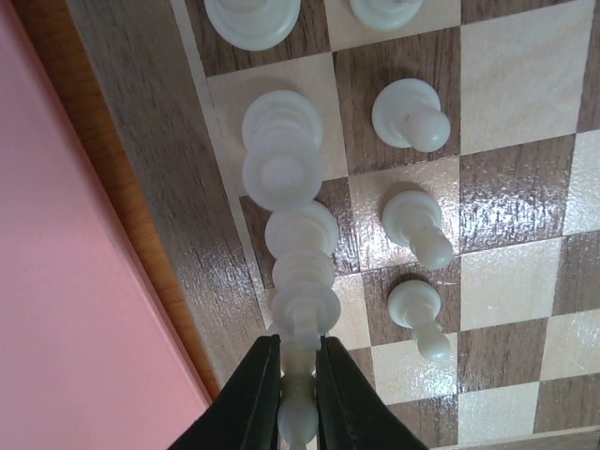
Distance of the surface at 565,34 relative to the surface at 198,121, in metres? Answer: 0.088m
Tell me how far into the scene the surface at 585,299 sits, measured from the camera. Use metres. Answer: 0.117m
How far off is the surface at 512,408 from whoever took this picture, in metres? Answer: 0.139m
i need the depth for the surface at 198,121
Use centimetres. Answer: 9.0cm
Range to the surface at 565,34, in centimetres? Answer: 8.3cm
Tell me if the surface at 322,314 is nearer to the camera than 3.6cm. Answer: no
